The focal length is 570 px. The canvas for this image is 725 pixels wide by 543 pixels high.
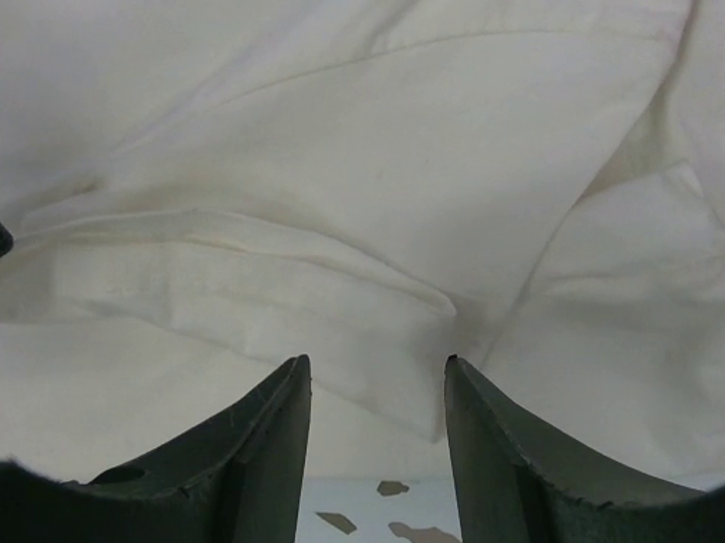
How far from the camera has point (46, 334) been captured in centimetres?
26.2

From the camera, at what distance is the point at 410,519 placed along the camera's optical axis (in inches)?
8.84

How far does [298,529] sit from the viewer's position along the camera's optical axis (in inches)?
9.53

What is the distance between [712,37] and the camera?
0.531 ft

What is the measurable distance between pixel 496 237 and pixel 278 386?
0.105m

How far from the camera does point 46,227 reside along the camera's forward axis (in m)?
0.239

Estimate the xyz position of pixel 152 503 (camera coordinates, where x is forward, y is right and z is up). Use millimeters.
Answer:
(49, -19, -21)

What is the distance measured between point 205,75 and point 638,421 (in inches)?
7.90

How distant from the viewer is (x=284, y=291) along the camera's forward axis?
22.2 centimetres

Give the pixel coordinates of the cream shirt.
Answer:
(341, 123)

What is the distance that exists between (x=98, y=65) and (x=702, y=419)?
0.251m

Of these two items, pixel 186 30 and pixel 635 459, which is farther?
pixel 186 30

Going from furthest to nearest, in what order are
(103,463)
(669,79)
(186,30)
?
1. (103,463)
2. (186,30)
3. (669,79)

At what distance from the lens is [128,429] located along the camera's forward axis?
258mm

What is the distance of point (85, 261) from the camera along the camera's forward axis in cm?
24.0

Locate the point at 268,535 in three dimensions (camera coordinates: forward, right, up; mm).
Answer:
(96, -16, -46)

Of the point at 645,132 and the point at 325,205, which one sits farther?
the point at 325,205

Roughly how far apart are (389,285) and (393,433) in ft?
0.196
